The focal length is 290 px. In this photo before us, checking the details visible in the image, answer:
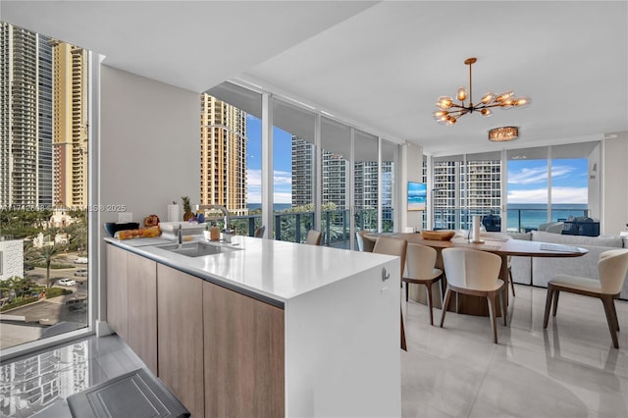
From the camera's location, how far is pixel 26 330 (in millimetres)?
2271

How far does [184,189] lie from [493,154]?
8.27 meters

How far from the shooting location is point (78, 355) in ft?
7.23

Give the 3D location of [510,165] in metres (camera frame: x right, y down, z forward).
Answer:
(5.32, -1.18, 7.86)

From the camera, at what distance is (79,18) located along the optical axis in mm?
1824

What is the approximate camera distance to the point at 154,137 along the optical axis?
2773 mm

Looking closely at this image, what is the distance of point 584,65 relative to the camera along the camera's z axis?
10.8 ft

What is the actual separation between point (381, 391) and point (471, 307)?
2.24 m

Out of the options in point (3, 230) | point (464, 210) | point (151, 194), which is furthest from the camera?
point (464, 210)

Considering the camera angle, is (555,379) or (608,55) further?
(608,55)

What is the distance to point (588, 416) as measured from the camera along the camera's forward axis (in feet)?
5.21

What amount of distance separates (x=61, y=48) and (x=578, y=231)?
9.08 meters

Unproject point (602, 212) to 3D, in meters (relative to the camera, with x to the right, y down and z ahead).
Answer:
(6.54, 0.08, 6.57)

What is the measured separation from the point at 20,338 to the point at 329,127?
4.61 m

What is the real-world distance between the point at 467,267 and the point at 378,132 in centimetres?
428

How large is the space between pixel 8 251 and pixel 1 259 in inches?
2.6

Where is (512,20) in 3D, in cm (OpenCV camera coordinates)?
(171, -162, 250)

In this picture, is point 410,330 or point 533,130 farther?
point 533,130

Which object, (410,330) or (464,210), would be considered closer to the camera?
(410,330)

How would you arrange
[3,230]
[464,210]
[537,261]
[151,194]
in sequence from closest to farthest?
1. [3,230]
2. [151,194]
3. [537,261]
4. [464,210]

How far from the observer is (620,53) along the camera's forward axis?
10.0ft

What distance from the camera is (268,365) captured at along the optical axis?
0.97 metres

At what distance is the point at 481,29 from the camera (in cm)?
264
